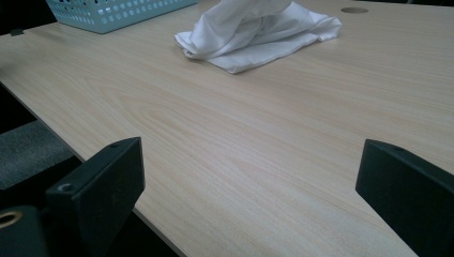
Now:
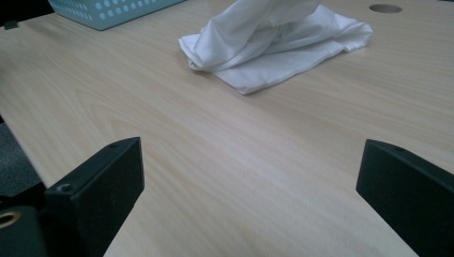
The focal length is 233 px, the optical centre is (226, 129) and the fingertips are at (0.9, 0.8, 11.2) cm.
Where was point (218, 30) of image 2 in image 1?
[210, 22]
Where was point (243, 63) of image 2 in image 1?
[232, 52]
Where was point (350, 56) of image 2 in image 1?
[324, 44]
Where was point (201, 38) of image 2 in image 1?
[195, 29]
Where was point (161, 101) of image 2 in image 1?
[161, 81]
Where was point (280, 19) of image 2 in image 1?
[261, 11]
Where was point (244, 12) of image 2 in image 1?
[231, 5]
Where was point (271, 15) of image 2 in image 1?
[254, 7]
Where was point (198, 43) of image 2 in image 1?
[193, 34]
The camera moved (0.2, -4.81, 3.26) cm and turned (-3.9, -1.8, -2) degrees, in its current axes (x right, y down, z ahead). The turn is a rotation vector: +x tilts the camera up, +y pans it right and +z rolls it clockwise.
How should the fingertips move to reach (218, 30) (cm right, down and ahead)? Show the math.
Match in image 1: (210, 22)
Lens distortion: small
With the camera's turn undone = (210, 22) rotated by (3.9, 1.8, 2) degrees = (221, 2)
Disparity in y = 2 - 30 = -28 px
Pixels from centre = 2 - 129 = -127 px
Depth = (focal length · move down - pixels from centre · move ahead) / disparity = (233 · (-4.81) - (-127) · 3.26) / (-28) = (-1120.73 - (-414.02)) / (-28) = -706.71 / (-28) = 25.2 cm
Right of the camera = (x - centre x) · depth / focal length = (218 - 226) · 25.2 / 233 = -0.9 cm
Down from the camera = (y - centre y) · depth / focal length = (30 - 129) · 25.2 / 233 = -10.7 cm
From the fingertips = (right, down, depth) - fingertips = (-0.9, -10.7, 25.2) - (0.9, 0.8, 11.2) = (-1.8, -11.5, 14.0) cm
Between the fingers? no
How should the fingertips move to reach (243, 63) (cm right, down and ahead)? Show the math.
Match in image 1: (232, 52)
Lens distortion: small
With the camera's turn undone = (232, 52) rotated by (3.9, 1.8, 2) degrees = (243, 34)
Disparity in y = 34 - 63 = -29 px
Pixels from centre = 34 - 129 = -95 px
Depth = (focal length · move down - pixels from centre · move ahead) / disparity = (233 · (-4.81) - (-95) · 3.26) / (-29) = (-1120.73 - (-309.7)) / (-29) = -811.03 / (-29) = 28.0 cm
Right of the camera = (x - centre x) · depth / focal length = (243 - 226) · 28.0 / 233 = 2.0 cm
Down from the camera = (y - centre y) · depth / focal length = (63 - 129) · 28.0 / 233 = -7.9 cm
From the fingertips = (right, down, depth) - fingertips = (2.0, -7.9, 28.0) - (0.9, 0.8, 11.2) = (1.1, -8.7, 16.8) cm
Between the fingers? no
